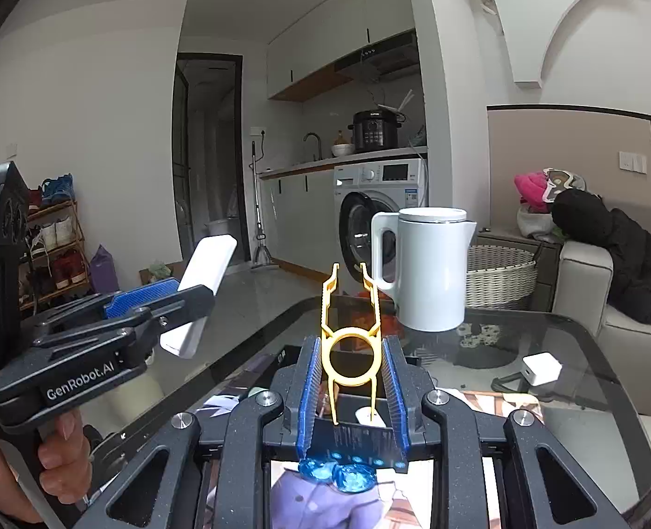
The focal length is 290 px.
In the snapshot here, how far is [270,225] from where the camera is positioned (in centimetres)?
259.2

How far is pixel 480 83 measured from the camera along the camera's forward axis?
1224 millimetres

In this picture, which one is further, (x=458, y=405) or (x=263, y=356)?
(x=263, y=356)

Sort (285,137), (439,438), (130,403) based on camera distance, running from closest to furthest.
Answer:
(439,438)
(130,403)
(285,137)

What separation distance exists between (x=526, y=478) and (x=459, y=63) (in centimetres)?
159.0

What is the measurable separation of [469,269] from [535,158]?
782mm

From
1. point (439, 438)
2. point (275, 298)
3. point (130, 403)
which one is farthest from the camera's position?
point (275, 298)

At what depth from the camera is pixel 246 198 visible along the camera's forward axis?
2.544 meters

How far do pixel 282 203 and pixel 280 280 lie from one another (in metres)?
0.654

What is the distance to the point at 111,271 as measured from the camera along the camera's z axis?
1249 millimetres

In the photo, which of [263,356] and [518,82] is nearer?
[263,356]

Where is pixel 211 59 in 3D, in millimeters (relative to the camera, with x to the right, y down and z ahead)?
(-1153, -1980, 2074)

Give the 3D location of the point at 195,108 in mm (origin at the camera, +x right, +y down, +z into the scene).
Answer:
(-1944, -2270, 3397)

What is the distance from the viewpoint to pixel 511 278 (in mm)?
846

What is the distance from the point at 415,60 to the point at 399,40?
0.263m

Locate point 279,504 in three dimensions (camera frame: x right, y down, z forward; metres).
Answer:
(-0.050, 0.225, 0.196)

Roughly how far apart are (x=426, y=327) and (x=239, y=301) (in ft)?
5.319

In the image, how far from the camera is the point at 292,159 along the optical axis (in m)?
2.737

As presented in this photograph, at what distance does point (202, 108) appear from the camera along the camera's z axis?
137.85 inches

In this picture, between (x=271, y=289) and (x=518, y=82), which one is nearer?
(x=518, y=82)

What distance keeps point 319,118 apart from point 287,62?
2.167 feet

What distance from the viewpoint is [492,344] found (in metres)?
0.423

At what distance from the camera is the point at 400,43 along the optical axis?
129.4cm
